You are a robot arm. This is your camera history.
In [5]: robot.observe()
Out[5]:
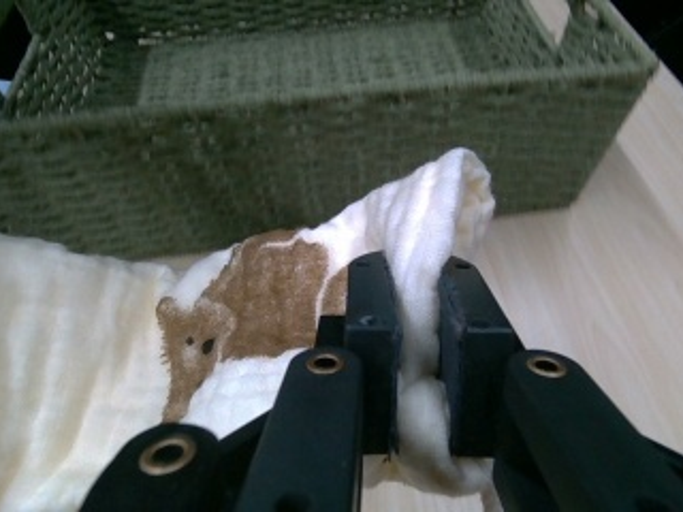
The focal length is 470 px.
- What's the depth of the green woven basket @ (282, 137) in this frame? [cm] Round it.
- ~24 centimeters
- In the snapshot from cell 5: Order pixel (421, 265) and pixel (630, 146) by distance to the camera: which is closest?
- Pixel (421, 265)
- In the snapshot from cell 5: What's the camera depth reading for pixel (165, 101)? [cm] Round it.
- ~42 centimeters
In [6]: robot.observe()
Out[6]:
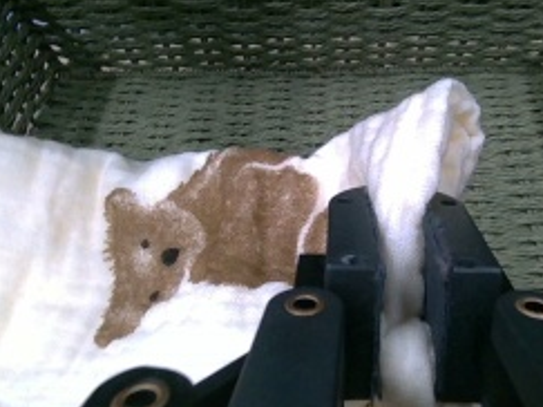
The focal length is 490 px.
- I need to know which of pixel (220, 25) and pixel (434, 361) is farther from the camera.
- Pixel (220, 25)
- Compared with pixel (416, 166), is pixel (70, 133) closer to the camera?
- No
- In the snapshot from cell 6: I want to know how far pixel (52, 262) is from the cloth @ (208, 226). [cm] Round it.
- ~3 centimeters
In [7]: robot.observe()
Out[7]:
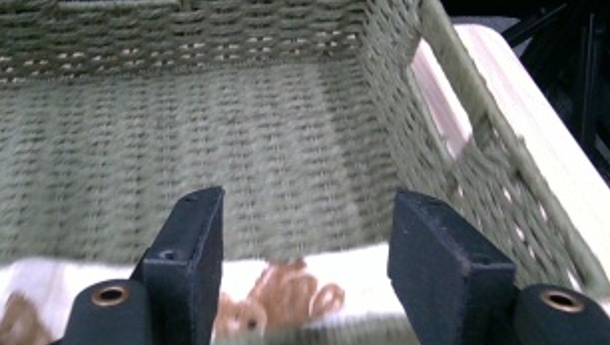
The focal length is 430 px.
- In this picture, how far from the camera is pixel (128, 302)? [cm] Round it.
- ~6 centimeters
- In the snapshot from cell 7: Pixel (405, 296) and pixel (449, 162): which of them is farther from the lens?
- Pixel (449, 162)
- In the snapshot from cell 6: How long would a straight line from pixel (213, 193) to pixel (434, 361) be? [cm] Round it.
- ~5 centimeters
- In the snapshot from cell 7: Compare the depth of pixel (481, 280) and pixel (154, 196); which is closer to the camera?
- Pixel (481, 280)
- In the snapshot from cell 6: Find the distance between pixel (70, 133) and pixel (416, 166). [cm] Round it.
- ~30 centimeters
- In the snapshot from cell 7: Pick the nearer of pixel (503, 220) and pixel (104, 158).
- Pixel (503, 220)
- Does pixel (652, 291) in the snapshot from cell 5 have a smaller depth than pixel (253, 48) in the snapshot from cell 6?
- Yes
